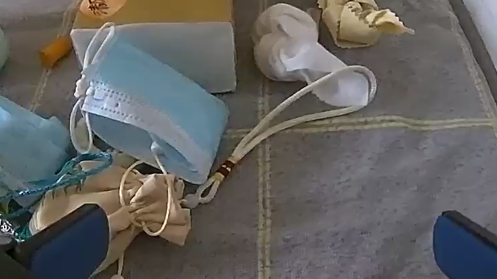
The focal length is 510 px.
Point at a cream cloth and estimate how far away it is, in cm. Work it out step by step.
Location: (352, 14)
Edges: (335, 43), (376, 2)
Span in pixels = √((376 - 335)² + (43 - 2)²) = 58 px
True span ≈ 3.9 cm
Depth = focal length · true span / span in pixels = 510 · 3.9 / 58 = 34.3 cm
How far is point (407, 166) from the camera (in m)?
0.277
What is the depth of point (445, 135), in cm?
29.4
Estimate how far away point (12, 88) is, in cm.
32.1
